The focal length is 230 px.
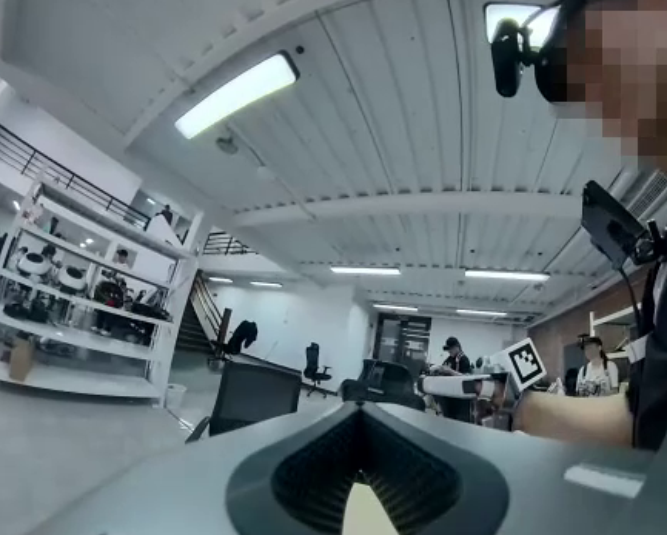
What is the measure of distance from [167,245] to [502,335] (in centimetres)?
617.0

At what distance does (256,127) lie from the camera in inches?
77.26

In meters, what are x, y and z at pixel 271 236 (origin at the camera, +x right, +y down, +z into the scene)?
(-1.126, -0.568, 4.206)

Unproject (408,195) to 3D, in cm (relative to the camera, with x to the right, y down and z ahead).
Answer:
(79.3, -78.5, 235.1)

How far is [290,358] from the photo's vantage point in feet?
15.967

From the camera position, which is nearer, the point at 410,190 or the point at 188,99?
the point at 188,99

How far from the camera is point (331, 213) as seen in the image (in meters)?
2.816

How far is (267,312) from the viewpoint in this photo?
5.352 meters

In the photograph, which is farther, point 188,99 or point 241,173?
point 241,173

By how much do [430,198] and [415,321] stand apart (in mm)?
3206

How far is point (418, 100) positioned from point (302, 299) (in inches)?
171.82

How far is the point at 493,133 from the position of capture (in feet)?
4.646

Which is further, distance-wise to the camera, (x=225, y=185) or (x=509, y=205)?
(x=225, y=185)

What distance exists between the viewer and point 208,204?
10.858 ft

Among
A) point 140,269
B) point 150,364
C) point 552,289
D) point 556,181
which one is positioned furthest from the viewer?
point 140,269

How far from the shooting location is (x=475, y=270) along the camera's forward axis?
288.7 centimetres

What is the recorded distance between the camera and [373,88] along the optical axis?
4.633ft

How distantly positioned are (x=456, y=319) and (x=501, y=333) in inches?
42.74

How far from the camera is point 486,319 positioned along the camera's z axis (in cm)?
439.0

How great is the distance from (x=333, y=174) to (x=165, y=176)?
2.282m

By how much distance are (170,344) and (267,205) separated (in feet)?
7.601

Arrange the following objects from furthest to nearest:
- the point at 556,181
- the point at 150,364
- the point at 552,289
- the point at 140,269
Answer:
the point at 140,269 > the point at 552,289 > the point at 150,364 > the point at 556,181

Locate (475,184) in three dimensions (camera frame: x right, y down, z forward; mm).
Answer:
(1355, -838, 1964)
